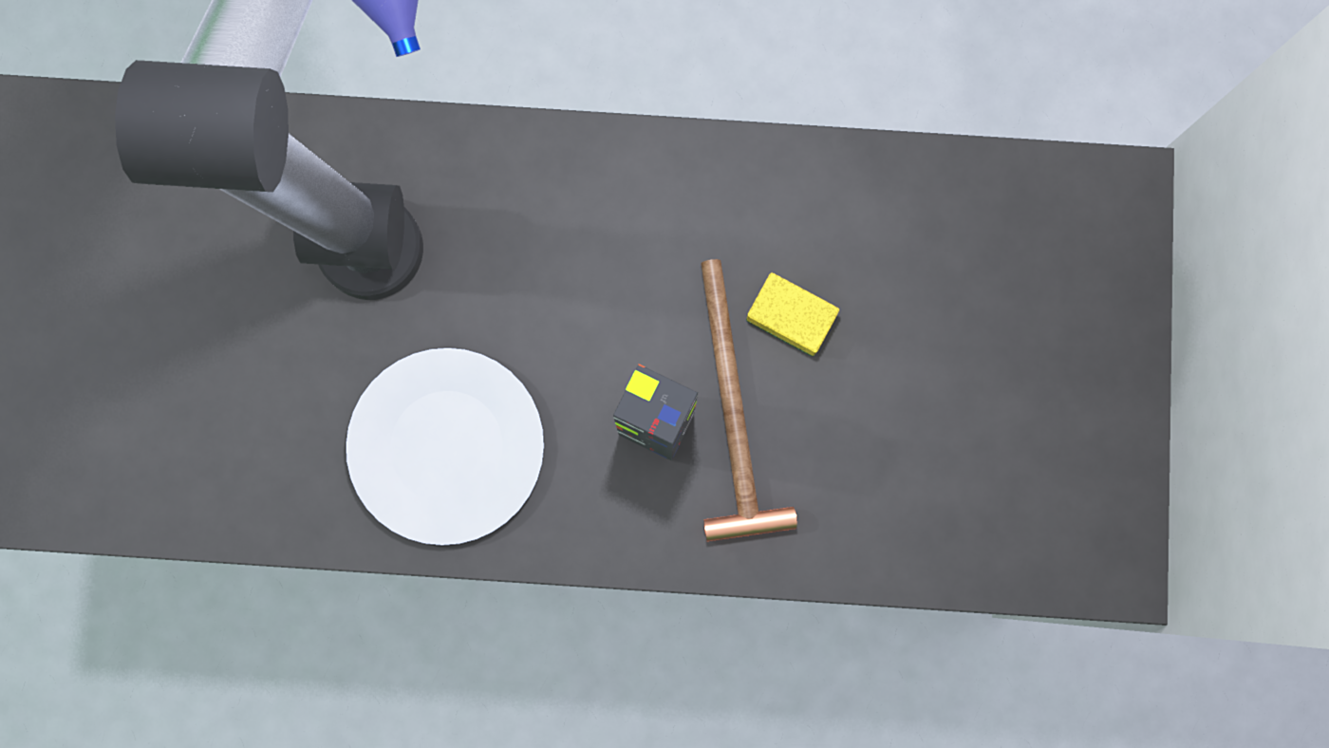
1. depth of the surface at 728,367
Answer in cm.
177
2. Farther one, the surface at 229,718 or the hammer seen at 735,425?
surface at 229,718
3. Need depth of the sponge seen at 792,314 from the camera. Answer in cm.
177
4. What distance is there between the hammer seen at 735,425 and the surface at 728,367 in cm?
7
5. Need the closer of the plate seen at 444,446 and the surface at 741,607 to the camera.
plate seen at 444,446
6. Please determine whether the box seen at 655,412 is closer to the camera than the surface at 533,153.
Yes
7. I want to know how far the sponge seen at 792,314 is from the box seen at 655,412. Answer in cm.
28
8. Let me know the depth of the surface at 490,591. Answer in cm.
269
